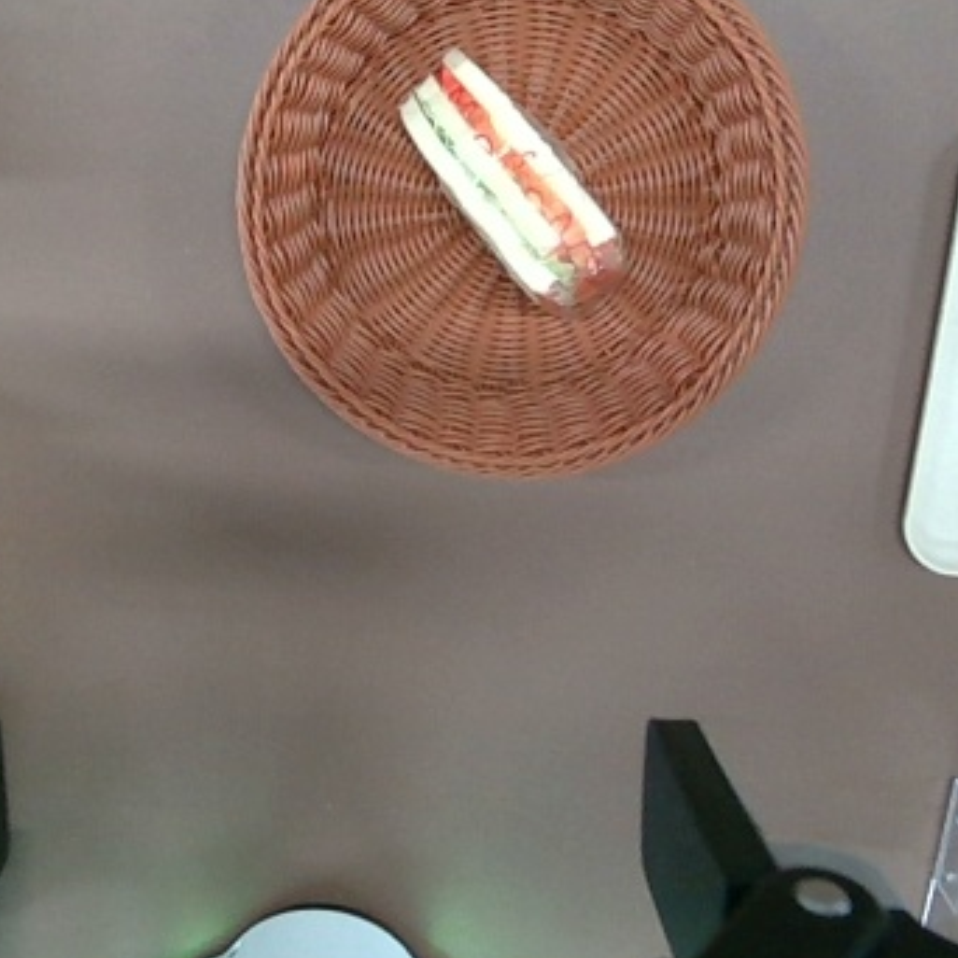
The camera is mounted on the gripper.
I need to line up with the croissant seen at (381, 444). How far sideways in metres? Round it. I can't see the croissant here.
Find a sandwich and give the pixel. (511, 177)
